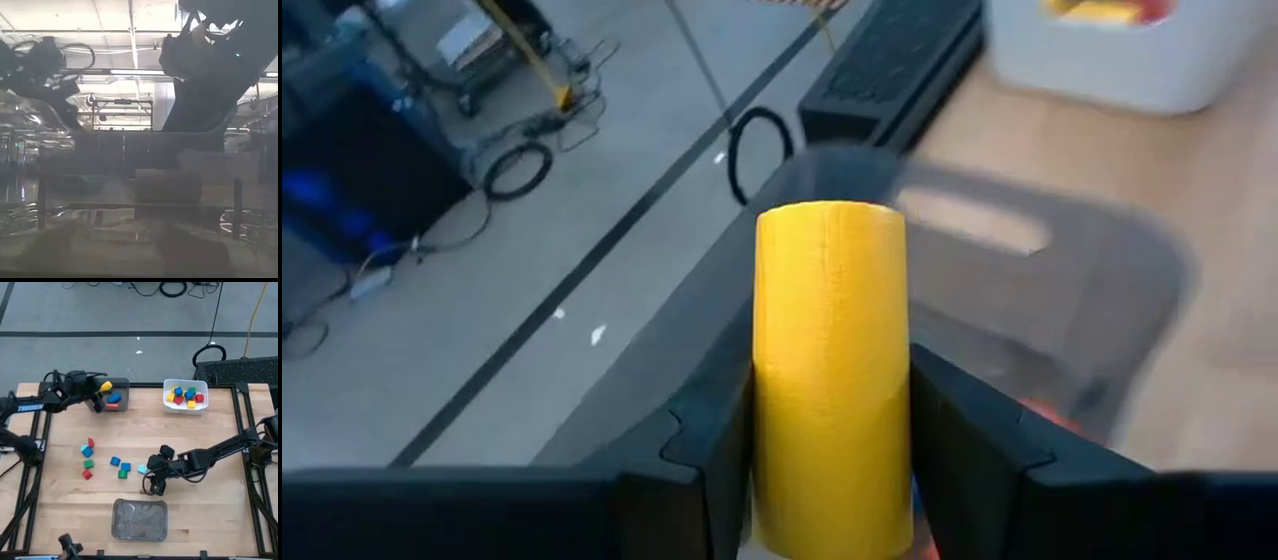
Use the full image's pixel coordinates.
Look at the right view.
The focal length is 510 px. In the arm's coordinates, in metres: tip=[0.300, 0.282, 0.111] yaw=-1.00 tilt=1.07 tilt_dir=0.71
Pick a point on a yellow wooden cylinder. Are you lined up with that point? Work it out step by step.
Yellow wooden cylinder: at (829, 373)
Going straight down, the gripper lands at: (831, 373)
Gap right in the picture: about 0.004 m
Gap up in the picture: about -0.013 m
Picture right, in the arm's axes = (cos(yaw), sin(yaw)) = (cos(-1.00), sin(-1.00)) = (0.540, -0.841)
Picture up, in the arm's axes = (-sin(yaw), cos(yaw)) = (0.841, 0.540)
Move = gap right * picture right + gap up * picture up = 0.004 * (0.540, -0.841) + (-0.013) * (0.841, 0.540) = (-0.009, -0.010) m
Goal = tip + move = (0.300, 0.282) + (-0.009, -0.010) = (0.291, 0.272) m
Length of the move = sqrt((-0.009)^2 + (-0.010)^2) = 0.013 m
Lined up (within 0.02 m)? 0.013 < 0.02, so yes
